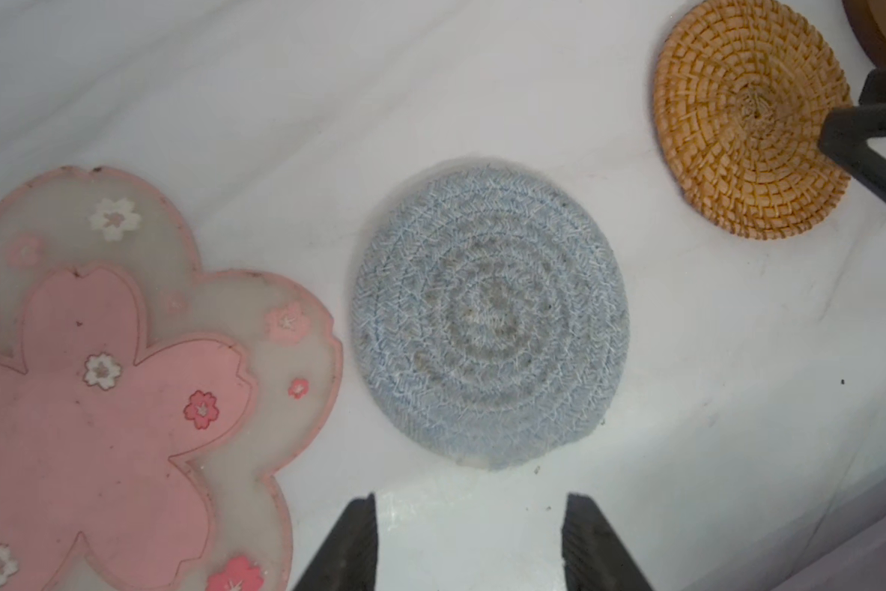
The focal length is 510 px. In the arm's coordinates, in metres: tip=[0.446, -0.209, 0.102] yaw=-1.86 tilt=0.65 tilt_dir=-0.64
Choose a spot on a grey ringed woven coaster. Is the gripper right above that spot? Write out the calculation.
Grey ringed woven coaster: at (487, 311)
Spot straight below the gripper: (412, 429)
Error right in the picture ≈ 0.027 m
Error up in the picture ≈ 0.038 m
Picture right, in the arm's axes = (cos(yaw), sin(yaw)) = (cos(-1.86), sin(-1.86)) = (-0.285, -0.958)
Picture up, in the arm's axes = (-sin(yaw), cos(yaw)) = (0.958, -0.285)
Move = error right × picture right + error up × picture up = 0.027 × (-0.285, -0.958) + 0.038 × (0.958, -0.285) = (0.029, -0.037) m
Goal = tip + move = (0.446, -0.209) + (0.029, -0.037) = (0.475, -0.246) m
Length of the move = √(0.029² + (-0.037)²) = 0.047 m
Lined up (within 0.02 m)? 0.047 ≥ 0.02, so no
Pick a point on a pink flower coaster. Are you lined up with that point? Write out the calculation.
Pink flower coaster: at (43, 427)
Spot straight below the gripper: (412, 429)
Error right in the picture ≈ -0.112 m
Error up in the picture ≈ 0.006 m
Picture right, in the arm's axes = (cos(yaw), sin(yaw)) = (cos(-1.86), sin(-1.86)) = (-0.285, -0.958)
Picture up, in the arm's axes = (-sin(yaw), cos(yaw)) = (0.958, -0.285)
Move = error right × picture right + error up × picture up = -0.112 × (-0.285, -0.958) + 0.006 × (0.958, -0.285) = (0.038, 0.106) m
Goal = tip + move = (0.446, -0.209) + (0.038, 0.106) = (0.484, -0.103) m
Length of the move = √(0.038² + 0.106²) = 0.113 m
Lined up (within 0.02 m)? 0.113 ≥ 0.02, so no
